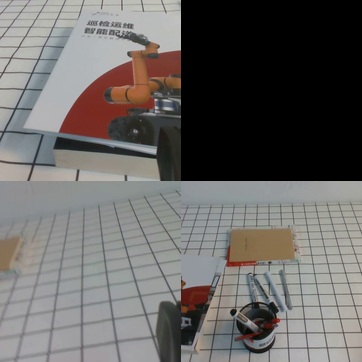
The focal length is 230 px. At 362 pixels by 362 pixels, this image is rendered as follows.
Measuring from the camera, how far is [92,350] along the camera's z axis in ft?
0.986

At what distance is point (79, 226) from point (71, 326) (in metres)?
0.370

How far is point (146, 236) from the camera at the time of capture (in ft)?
1.697

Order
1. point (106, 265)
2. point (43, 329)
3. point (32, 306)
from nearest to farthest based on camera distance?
point (43, 329) < point (32, 306) < point (106, 265)

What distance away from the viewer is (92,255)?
1.631 feet

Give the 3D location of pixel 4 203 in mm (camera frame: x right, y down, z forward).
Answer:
(-286, -226, 761)

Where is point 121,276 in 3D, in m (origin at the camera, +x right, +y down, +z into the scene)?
(0.056, 0.009, 0.415)

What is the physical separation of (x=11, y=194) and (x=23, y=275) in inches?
14.88

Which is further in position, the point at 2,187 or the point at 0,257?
the point at 2,187

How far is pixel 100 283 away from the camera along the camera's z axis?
41.2 cm

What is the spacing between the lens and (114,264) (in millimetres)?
450

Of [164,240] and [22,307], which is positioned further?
[164,240]

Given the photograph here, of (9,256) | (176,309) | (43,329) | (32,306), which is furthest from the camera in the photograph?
(9,256)

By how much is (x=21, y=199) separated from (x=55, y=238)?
0.809 ft

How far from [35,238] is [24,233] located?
7.2cm

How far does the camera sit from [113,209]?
69.6 cm

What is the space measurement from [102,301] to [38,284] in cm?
15.0

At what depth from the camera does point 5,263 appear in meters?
0.504

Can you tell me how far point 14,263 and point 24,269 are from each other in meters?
0.028

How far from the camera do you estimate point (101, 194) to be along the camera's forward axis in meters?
0.746

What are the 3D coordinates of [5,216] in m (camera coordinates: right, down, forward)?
(-0.291, -0.189, 0.786)

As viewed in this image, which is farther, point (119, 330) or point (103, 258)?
point (103, 258)

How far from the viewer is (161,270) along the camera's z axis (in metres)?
0.406
